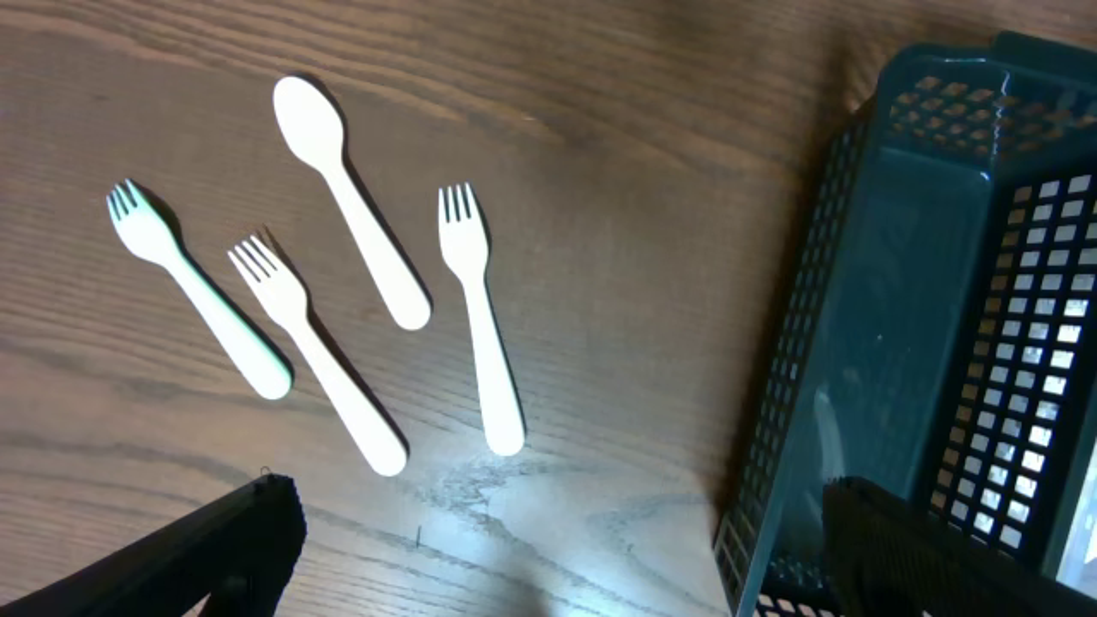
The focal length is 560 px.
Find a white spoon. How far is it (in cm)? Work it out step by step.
Location: (311, 122)
Edge pixels: (287, 77), (414, 330)
Size in the image = sqrt((414 - 287)^2 + (330 - 77)^2) = 283 px
True size ≈ 16.2 cm
Depth = focal length * true size / size in the image = 560 * 16.2 / 283 = 32.1 cm
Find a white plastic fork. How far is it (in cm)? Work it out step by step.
Location: (276, 285)
Edge pixels: (245, 241), (400, 469)
Size in the image = sqrt((400 - 245)^2 + (469 - 241)^2) = 276 px
True size ≈ 16.4 cm
Depth = focal length * true size / size in the image = 560 * 16.4 / 276 = 33.3 cm
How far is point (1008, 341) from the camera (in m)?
0.284
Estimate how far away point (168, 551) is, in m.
0.069
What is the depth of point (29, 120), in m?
0.330
